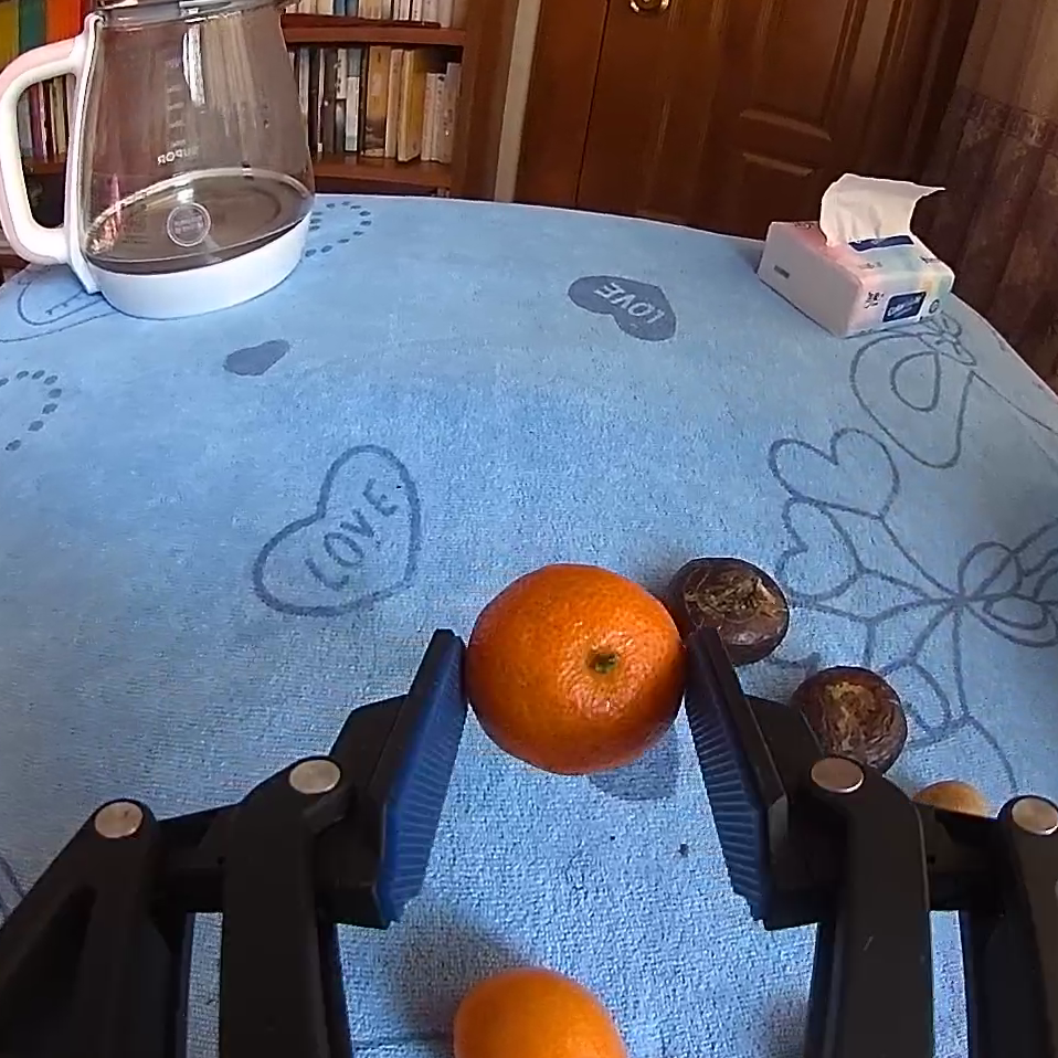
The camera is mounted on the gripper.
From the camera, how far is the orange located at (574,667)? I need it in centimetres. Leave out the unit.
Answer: 10.8
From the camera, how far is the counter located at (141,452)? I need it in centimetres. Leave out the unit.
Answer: 24.5
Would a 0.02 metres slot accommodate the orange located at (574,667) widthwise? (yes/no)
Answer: no
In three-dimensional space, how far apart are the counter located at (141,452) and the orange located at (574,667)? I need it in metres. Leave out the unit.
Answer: 0.231
